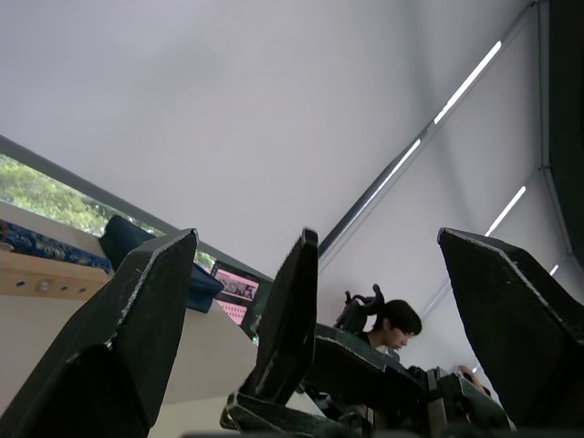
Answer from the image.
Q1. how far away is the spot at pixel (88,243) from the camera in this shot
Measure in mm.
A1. roughly 617 millimetres

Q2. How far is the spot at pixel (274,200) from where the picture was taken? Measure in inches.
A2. roughly 40.4 inches

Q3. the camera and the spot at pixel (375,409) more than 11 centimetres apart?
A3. yep

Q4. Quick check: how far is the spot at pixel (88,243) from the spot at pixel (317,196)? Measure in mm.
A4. roughly 680 millimetres

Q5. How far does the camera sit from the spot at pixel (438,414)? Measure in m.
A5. roughly 0.139 metres

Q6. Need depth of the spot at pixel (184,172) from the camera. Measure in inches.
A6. roughly 31.0 inches

